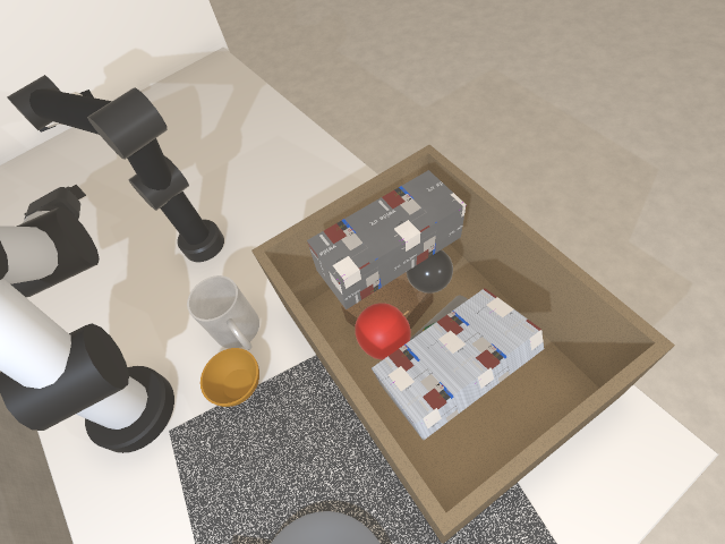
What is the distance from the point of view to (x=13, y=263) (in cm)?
51.2

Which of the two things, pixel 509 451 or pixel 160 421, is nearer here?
pixel 509 451

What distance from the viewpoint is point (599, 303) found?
0.51m

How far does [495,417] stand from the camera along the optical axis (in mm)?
613

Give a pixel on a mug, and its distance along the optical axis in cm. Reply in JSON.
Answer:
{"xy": [215, 303], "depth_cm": 73.3}

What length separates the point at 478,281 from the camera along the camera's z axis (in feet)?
2.39

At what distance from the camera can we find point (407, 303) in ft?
2.19

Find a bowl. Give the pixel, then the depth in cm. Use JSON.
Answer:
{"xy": [230, 377], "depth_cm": 69.7}

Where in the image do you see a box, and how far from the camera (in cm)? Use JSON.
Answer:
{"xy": [458, 360], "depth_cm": 49.8}

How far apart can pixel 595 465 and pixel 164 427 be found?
587 millimetres

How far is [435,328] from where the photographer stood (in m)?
0.54

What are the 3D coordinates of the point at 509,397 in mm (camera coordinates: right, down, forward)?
(200, 171, 625)

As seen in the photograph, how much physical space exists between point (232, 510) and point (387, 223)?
424 millimetres

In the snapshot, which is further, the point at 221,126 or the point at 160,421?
the point at 221,126

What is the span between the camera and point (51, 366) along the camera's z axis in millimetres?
511

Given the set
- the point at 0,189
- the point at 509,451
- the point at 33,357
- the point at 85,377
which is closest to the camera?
the point at 33,357

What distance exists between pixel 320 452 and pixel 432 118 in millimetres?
1811

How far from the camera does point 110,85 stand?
1113 millimetres

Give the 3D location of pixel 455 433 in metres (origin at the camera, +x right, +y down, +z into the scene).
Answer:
(0.124, 0.215, 0.609)

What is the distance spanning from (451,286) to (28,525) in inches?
31.74
